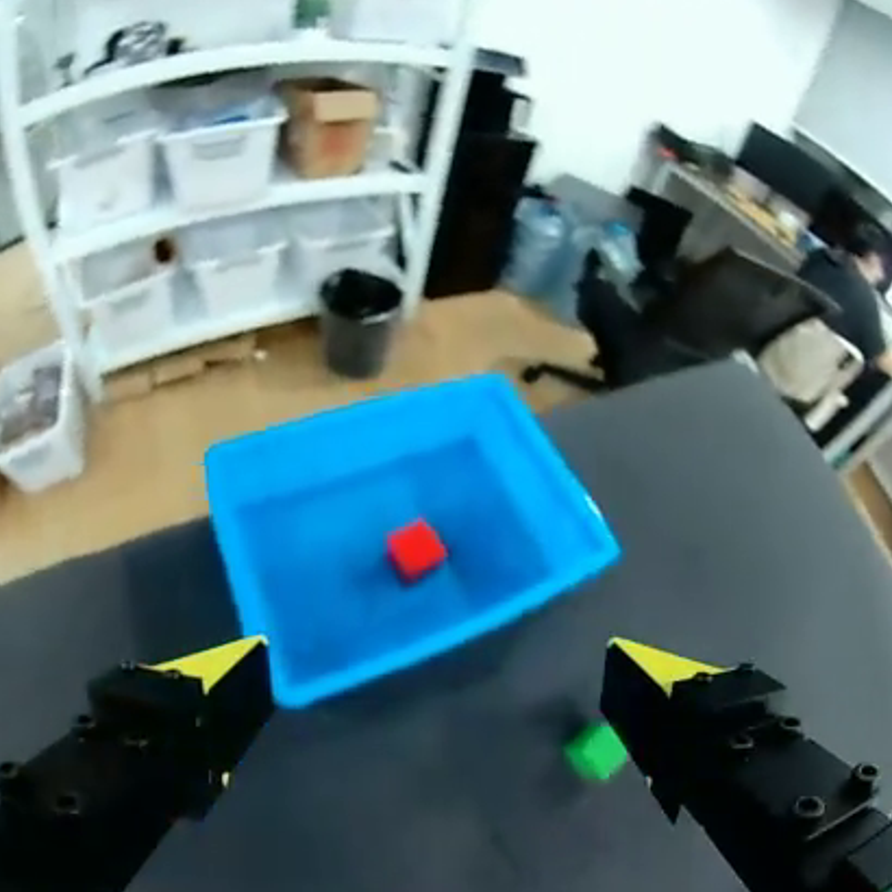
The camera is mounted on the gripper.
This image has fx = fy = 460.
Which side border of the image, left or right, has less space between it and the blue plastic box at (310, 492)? Left
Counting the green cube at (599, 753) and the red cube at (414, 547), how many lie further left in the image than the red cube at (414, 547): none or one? None
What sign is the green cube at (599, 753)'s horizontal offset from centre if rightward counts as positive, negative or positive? Positive
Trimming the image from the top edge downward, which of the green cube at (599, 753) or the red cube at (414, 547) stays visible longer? The green cube
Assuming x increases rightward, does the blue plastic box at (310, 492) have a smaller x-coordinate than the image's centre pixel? Yes
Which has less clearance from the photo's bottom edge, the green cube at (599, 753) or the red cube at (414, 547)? The green cube
